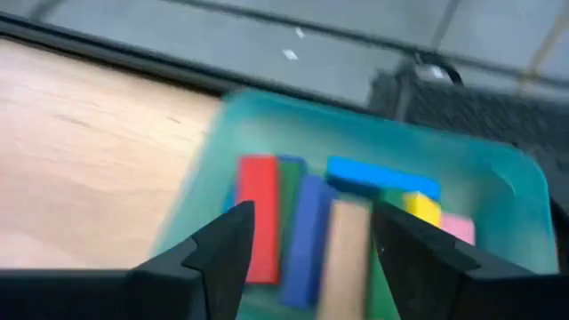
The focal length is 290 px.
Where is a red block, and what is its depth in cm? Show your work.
Location: (258, 176)
Edges: (258, 156), (258, 283)
Apparent size = 283 - 156 = 127 px
Real size ≈ 7.4 cm
Distance from the camera = focal length · real size / apparent size = 290 · 7.4 / 127 = 16.9 cm
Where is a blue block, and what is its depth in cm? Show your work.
Location: (358, 178)
Edges: (327, 171), (439, 197)
Apparent size = √((439 - 327)² + (197 - 171)²) = 115 px
Real size ≈ 7.5 cm
Distance from the camera = focal length · real size / apparent size = 290 · 7.5 / 115 = 18.9 cm
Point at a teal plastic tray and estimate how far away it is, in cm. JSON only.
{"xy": [491, 179], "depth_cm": 17.8}
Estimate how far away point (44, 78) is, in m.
0.273
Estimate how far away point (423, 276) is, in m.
0.072
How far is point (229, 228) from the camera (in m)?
0.080
